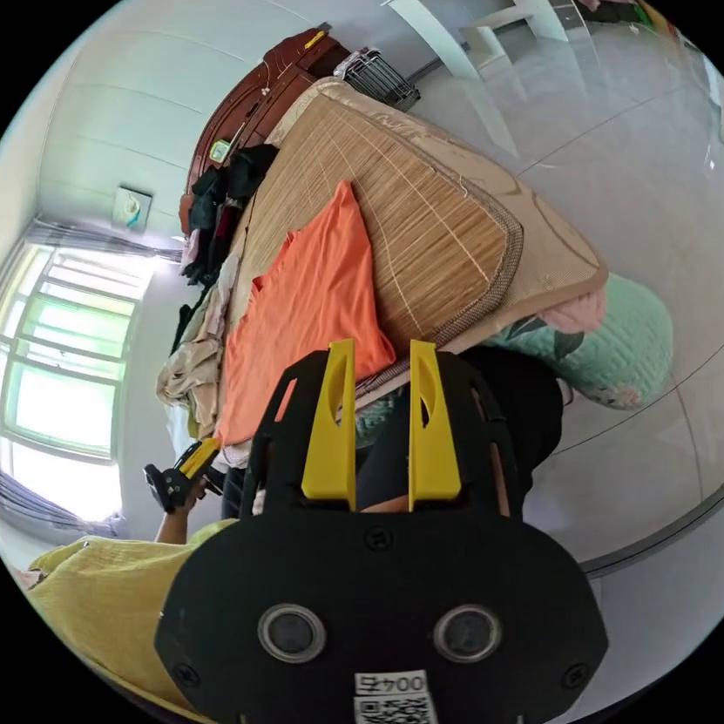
Euclidean the spot at (520, 229)–the spot at (325, 182) (mm) = 486
sensor-to-spot at (295, 336) distance (mm) = 341
straight-line distance the spot at (295, 336) to the spot at (199, 206) (mm) = 1782
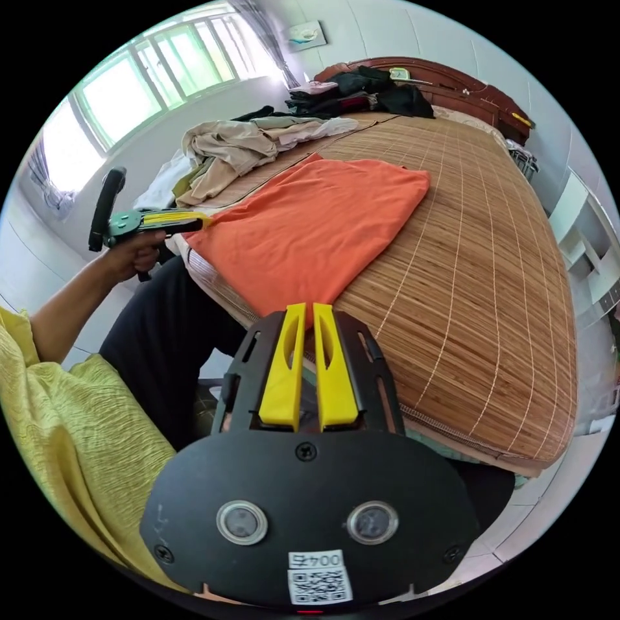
Euclidean the spot at (369, 237)–the spot at (393, 196) (mm) = 131
sensor-to-spot at (339, 270) distance (mm) = 190
straight-line distance the spot at (335, 276) to the spot at (258, 238) (mm) = 130
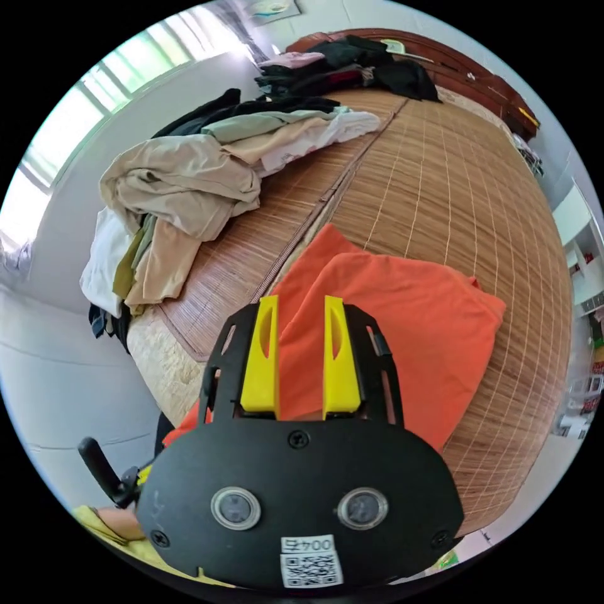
Euclidean the spot at (281, 165)–the spot at (316, 201) (mm) = 140
sensor-to-spot at (240, 195) distance (mm) = 267
straight-line distance the spot at (188, 243) to the spot at (156, 387) (mm) = 275
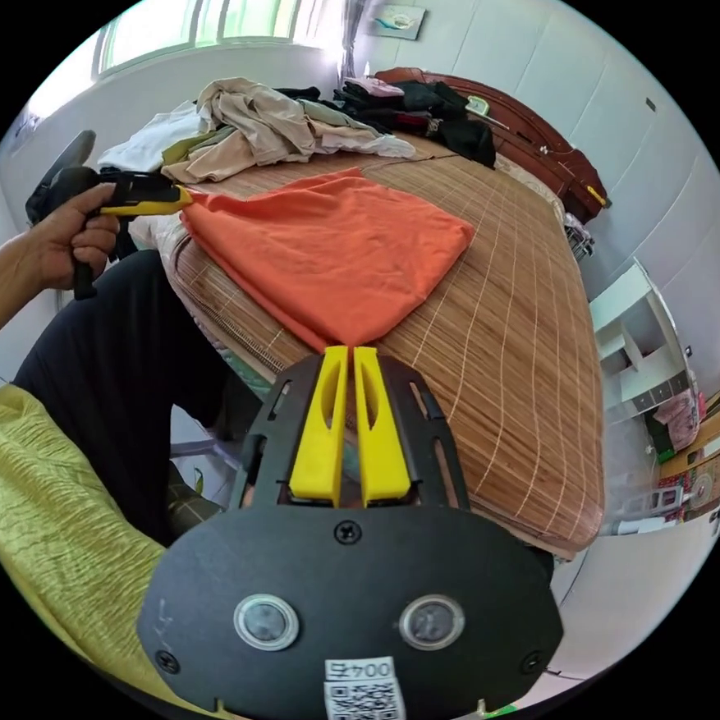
Euclidean the spot at (442, 366)–the spot at (284, 238) (mm) = 230
sensor-to-spot at (209, 245) distance (mm) = 206
straight-line distance the spot at (520, 516) to the spot at (427, 341) (mm) = 209
